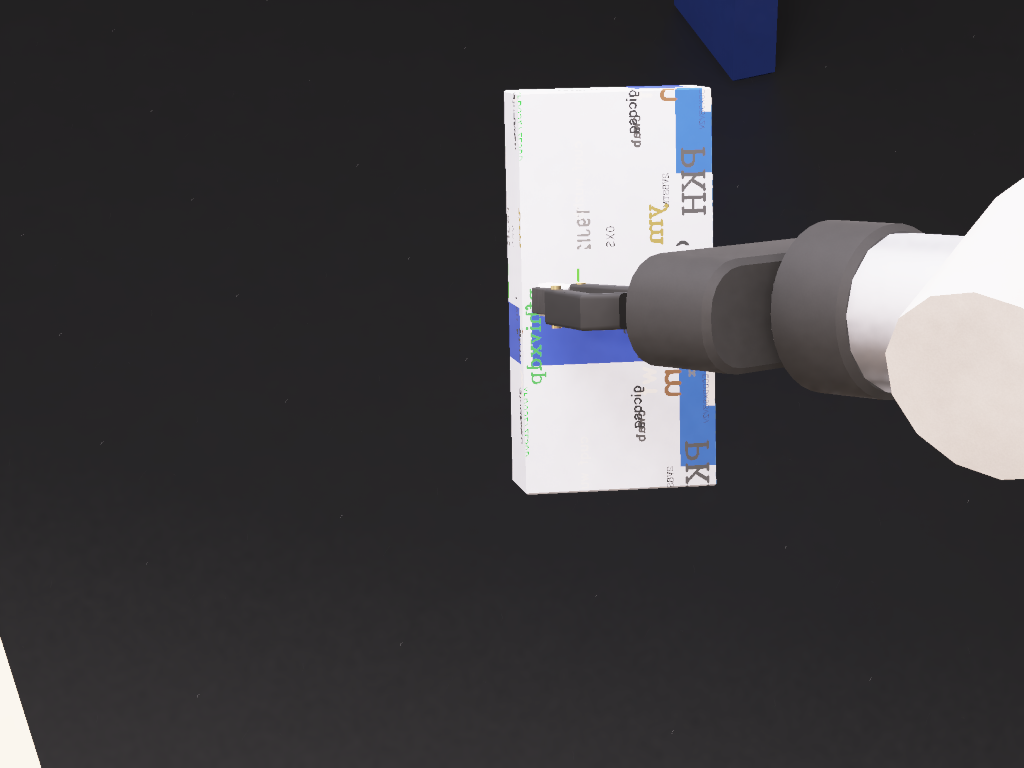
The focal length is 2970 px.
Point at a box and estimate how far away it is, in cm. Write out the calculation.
Location: (597, 227)
Opposite edges: (607, 87), (616, 489)
Size in the image = √((616 − 607)² + (489 − 87)²) = 402 px
Actual size ≈ 18.2 cm
Depth = focal length × actual size ÷ size in the image = 2970 × 18.2 ÷ 402 = 134.5 cm
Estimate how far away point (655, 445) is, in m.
1.349
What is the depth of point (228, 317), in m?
3.023
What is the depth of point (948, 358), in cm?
115.1
